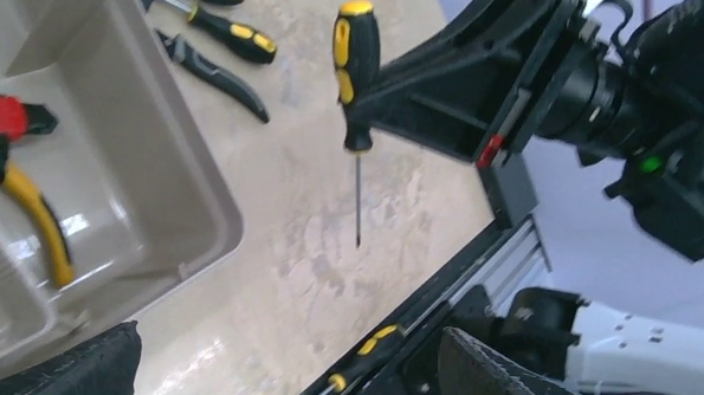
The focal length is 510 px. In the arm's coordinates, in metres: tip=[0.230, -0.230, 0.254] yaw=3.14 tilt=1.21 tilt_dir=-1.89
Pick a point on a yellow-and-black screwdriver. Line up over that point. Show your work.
Yellow-and-black screwdriver: at (354, 53)
Where the gripper would land: (62, 359)
Error right in the picture: about 0.075 m
Error up in the picture: about 0.155 m
Picture right, in the arm's axes = (cos(yaw), sin(yaw)) = (cos(3.14), sin(3.14)) = (-1.000, 0.002)
Picture up, in the arm's axes = (-sin(yaw), cos(yaw)) = (-0.002, -1.000)
Move = error right * picture right + error up * picture up = 0.075 * (-1.000, 0.002) + 0.155 * (-0.002, -1.000) = (-0.075, -0.155) m
Goal = tip + move = (0.230, -0.230) + (-0.075, -0.155) = (0.155, -0.385) m
Distance to move = sqrt((-0.075)^2 + (-0.155)^2) = 0.172 m
Lined up to begin with (within 0.02 m)? 0.172 >= 0.02, so no
